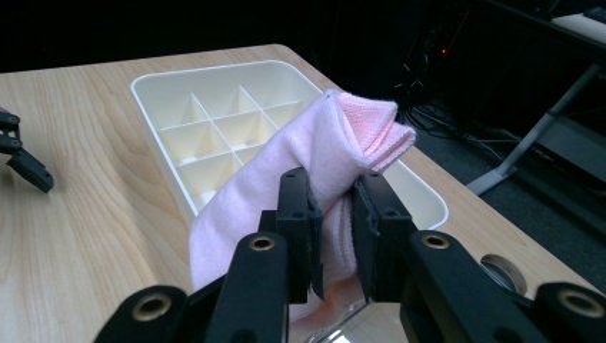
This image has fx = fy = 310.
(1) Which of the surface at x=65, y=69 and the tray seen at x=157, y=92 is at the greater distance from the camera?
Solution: the surface at x=65, y=69
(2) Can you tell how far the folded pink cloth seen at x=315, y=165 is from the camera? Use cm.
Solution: 9.8 centimeters
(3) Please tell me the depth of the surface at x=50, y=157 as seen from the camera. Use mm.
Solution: 326 millimeters
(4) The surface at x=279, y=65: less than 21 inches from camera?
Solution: yes
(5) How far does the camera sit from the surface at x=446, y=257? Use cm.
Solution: 6.1 centimeters
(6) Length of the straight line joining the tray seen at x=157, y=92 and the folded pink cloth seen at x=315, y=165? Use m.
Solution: 0.306 meters
